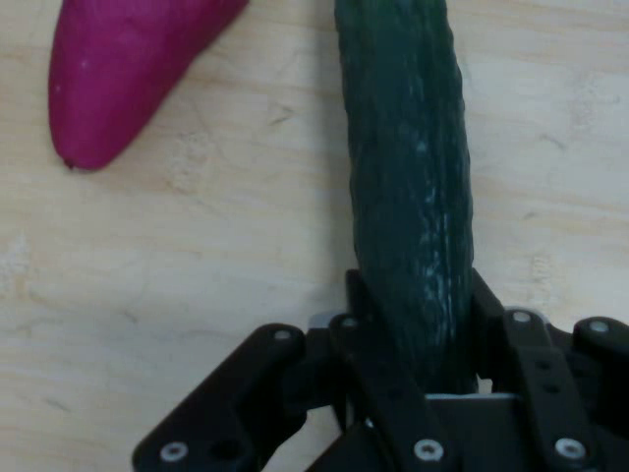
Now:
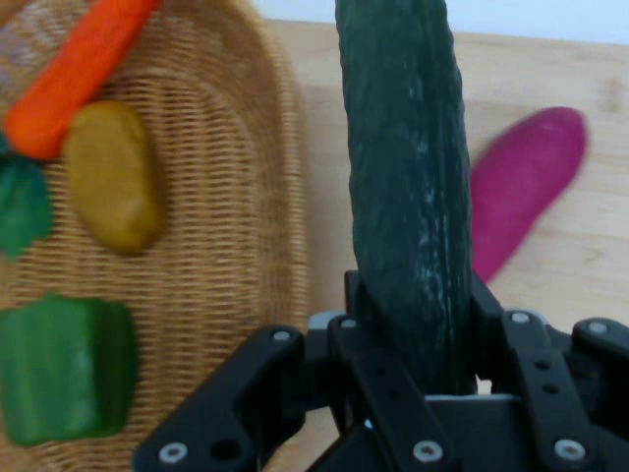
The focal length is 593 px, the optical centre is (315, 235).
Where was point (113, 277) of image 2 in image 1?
out of view
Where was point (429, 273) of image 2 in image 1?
moved
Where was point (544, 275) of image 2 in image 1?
[216, 112]
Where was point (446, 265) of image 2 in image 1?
moved
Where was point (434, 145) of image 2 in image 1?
moved
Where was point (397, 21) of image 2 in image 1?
moved
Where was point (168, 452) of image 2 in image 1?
on the gripper
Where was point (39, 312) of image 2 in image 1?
out of view
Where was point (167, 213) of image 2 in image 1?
out of view
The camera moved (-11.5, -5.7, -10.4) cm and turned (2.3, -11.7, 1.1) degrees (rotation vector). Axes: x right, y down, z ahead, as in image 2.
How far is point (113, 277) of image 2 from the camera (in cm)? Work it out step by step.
In image 1: out of view, so can't triangulate
Depth by eye ≈ 37.4 cm
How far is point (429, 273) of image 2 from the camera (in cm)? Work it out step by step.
In image 1: it moved, so can't triangulate
Depth by eye ≈ 15.2 cm
